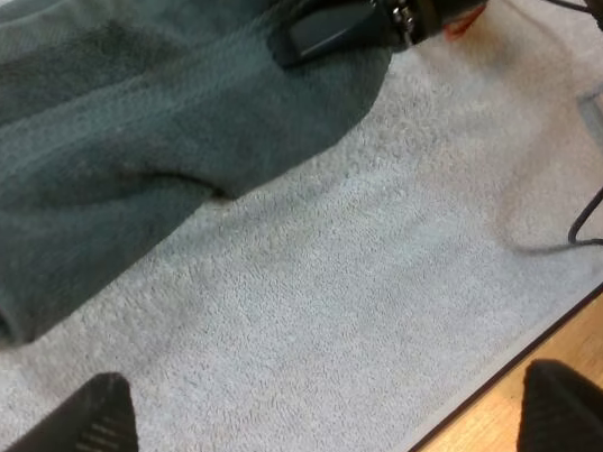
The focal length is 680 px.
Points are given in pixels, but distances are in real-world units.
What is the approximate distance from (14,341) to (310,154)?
0.184 m

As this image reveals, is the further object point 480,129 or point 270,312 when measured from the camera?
point 480,129

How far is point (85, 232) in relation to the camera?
1.005 ft

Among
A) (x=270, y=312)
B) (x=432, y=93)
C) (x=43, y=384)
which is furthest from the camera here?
(x=432, y=93)

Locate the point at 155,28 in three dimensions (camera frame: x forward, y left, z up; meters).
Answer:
(0.363, 0.077, 0.104)

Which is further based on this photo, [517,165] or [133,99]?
[517,165]

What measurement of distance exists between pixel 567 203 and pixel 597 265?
1.90 inches

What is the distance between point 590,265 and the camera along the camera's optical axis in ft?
1.585

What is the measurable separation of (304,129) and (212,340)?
0.131 meters

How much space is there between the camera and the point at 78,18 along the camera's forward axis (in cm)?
34.2

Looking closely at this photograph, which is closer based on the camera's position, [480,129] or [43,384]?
[43,384]

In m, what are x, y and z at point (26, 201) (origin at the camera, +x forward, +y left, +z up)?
(0.299, 0.120, 0.011)

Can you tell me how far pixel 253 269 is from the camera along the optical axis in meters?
0.350

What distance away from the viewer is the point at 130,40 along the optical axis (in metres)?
0.350

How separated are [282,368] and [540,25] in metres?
0.363

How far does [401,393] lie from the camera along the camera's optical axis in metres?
0.370

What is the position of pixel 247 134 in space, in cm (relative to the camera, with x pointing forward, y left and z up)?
(36.0, 2.8, 4.8)

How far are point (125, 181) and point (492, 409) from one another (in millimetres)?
243

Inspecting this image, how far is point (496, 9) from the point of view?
52.1cm

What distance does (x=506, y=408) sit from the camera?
0.401 meters

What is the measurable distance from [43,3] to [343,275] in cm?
20.6

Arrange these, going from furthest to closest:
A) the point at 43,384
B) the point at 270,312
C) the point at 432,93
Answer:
1. the point at 432,93
2. the point at 270,312
3. the point at 43,384

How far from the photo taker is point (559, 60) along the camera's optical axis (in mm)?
541
